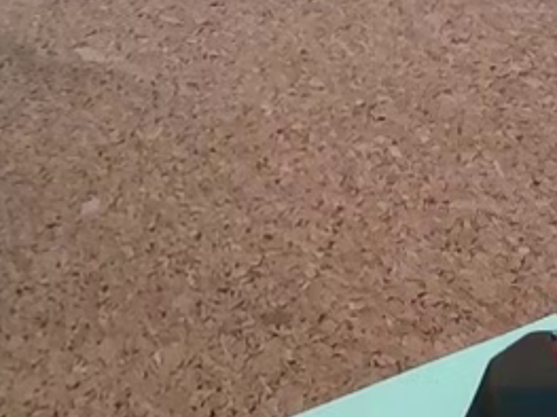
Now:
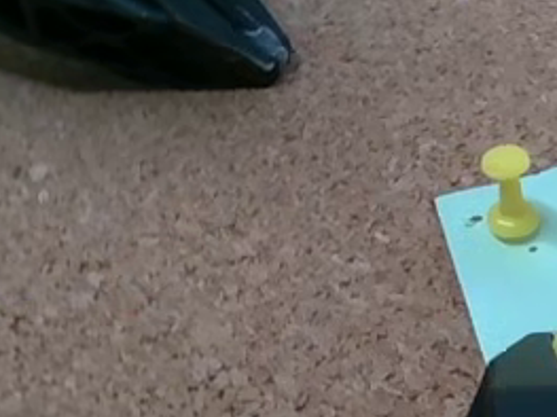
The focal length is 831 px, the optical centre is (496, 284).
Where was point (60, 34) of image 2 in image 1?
out of view
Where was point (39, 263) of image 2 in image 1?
out of view
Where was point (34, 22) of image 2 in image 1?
out of view
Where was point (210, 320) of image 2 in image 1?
out of view
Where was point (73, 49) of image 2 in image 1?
out of view
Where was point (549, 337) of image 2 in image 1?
on the gripper
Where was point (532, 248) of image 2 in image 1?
out of view
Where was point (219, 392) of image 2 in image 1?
out of view
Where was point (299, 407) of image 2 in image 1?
out of view
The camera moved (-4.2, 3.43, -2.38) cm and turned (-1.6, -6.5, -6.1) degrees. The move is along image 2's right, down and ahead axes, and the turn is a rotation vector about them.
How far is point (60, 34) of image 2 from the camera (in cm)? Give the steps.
Same point in image 1: out of view, so can't triangulate
Depth by eye ≈ 14.4 cm
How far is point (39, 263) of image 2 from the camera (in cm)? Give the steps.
Same point in image 1: out of view, so can't triangulate
Depth by eye ≈ 12.8 cm
